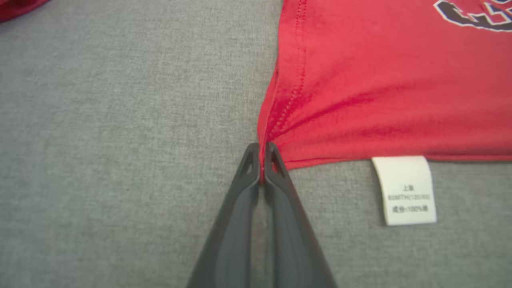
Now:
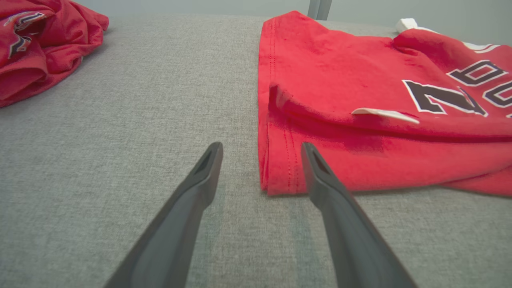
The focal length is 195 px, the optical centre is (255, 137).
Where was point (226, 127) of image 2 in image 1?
[239, 37]
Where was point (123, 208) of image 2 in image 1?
[129, 113]
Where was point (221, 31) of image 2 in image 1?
out of view
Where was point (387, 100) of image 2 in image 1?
[417, 17]
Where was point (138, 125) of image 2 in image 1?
[139, 36]
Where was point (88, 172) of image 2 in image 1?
[87, 81]
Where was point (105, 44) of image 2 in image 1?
out of view
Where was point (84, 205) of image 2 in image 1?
[85, 111]
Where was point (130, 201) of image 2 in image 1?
[137, 106]
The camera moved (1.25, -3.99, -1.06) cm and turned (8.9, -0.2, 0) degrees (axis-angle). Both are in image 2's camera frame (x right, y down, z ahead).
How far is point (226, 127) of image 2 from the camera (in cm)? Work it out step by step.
Match in image 1: (239, 37)
Lens distortion: small
With the camera's turn undone = (239, 37) rotated by (-8.9, 0.2, 0) degrees = (241, 73)
Parallax in y = 73 − 127 = -54 px
Pixels from centre = 73 − 137 = -64 px
Depth = (focal length × move down − pixels from centre × move ahead) ÷ parallax = (195 × (-3.99) − (-64) × (-1.06)) ÷ (-54) = (-778.05 − 67.84) ÷ (-54) = -845.89 ÷ (-54) = 15.7 cm
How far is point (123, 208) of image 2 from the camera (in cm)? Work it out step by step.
Match in image 1: (129, 113)
Lens distortion: small
With the camera's turn undone = (129, 113) rotated by (-8.9, 0.2, 0) degrees = (131, 143)
Parallax in y = 143 − 208 = -65 px
Pixels from centre = 143 − 137 = 6 px
Depth = (focal length × move down − pixels from centre × move ahead) ÷ parallax = (195 × (-3.99) − 6 × (-1.06)) ÷ (-65) = (-778.05 − (-6.36)) ÷ (-65) = -771.69 ÷ (-65) = 11.9 cm
